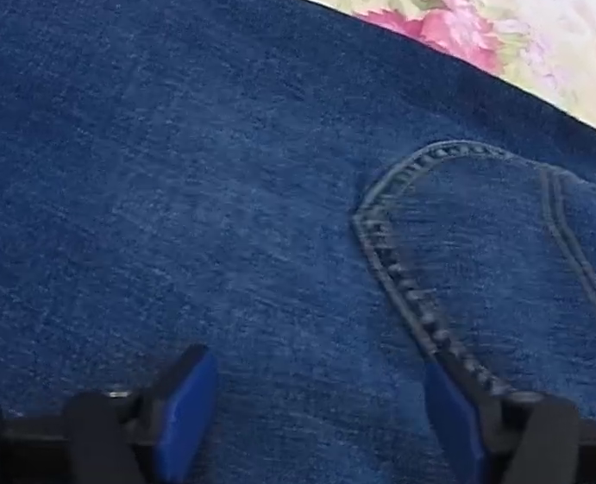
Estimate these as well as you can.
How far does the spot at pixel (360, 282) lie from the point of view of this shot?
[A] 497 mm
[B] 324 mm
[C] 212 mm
C

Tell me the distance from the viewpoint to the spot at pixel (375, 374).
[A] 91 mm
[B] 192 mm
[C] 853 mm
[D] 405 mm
B

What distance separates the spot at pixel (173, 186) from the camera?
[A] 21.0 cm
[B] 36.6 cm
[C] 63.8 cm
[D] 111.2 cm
A

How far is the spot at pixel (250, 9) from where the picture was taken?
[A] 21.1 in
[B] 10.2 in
B

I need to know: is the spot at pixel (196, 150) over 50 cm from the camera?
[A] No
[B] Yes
A

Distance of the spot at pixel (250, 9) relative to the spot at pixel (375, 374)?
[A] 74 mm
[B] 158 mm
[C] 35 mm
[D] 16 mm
B

